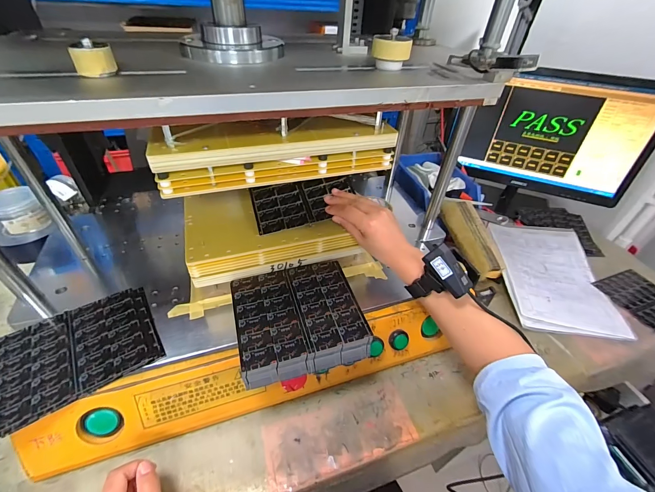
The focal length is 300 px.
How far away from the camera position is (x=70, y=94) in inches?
11.57

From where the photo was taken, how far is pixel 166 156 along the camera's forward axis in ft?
1.06

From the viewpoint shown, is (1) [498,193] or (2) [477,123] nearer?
(2) [477,123]

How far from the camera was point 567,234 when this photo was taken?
2.398 ft

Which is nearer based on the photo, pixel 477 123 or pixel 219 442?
pixel 219 442

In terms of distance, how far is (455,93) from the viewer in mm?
349

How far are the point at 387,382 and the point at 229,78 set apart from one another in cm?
49.0

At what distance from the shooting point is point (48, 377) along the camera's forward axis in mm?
368

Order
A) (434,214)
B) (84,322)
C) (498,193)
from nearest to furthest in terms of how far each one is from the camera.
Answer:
(84,322) → (434,214) → (498,193)

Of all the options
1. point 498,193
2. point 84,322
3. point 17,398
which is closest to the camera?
point 17,398

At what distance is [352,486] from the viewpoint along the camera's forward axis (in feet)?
1.25

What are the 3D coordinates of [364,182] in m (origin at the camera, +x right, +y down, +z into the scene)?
(0.095, -0.162, 0.783)

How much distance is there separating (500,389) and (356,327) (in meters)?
0.18

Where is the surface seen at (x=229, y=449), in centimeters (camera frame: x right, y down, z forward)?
(-12.8, 26.6, 39.8)

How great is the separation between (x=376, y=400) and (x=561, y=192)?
0.70m

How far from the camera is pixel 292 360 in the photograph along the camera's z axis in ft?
1.21

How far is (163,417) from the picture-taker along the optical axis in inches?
15.24

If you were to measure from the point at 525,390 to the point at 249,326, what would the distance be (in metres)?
0.33

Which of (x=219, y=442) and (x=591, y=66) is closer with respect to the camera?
(x=219, y=442)

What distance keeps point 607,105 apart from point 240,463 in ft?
3.13

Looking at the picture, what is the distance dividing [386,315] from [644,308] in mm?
564

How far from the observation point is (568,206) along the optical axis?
831mm

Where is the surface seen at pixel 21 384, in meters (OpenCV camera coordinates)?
(-0.362, 0.163, 0.360)
